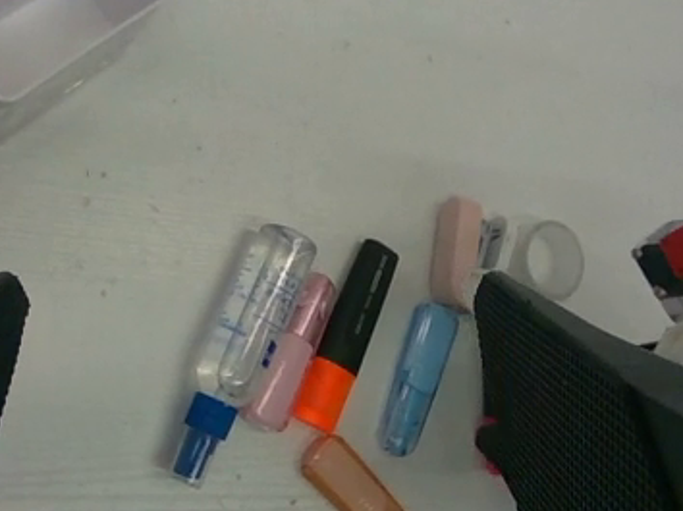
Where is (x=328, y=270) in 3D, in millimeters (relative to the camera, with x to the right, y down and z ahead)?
(-8, 8, 419)

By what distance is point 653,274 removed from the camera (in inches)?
13.32

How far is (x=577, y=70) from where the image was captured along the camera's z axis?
0.53 metres

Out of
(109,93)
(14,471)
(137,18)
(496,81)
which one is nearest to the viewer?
(137,18)

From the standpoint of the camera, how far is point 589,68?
0.53 meters

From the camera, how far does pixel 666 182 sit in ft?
1.82

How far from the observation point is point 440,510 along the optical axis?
438 mm

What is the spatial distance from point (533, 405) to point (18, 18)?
32.3 cm

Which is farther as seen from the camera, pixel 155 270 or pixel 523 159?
pixel 523 159

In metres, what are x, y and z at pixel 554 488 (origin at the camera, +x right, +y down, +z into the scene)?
(0.031, 0.034, 0.115)

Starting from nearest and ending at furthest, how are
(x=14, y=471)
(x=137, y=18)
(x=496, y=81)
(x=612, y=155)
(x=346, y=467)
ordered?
(x=137, y=18)
(x=14, y=471)
(x=346, y=467)
(x=496, y=81)
(x=612, y=155)

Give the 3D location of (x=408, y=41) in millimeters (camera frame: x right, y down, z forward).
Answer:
(41, -132, 460)

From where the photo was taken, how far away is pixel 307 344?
0.40m

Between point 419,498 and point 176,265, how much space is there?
7.43 inches

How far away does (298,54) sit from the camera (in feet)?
1.38

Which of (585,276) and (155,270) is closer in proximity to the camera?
(155,270)

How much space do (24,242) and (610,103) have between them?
40.2cm

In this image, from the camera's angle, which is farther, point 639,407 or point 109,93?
point 109,93

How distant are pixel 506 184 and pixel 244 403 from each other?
0.735 ft

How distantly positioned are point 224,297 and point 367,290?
80mm

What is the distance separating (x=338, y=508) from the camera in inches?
15.92

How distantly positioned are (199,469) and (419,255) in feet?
0.58

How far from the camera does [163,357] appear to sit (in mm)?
371
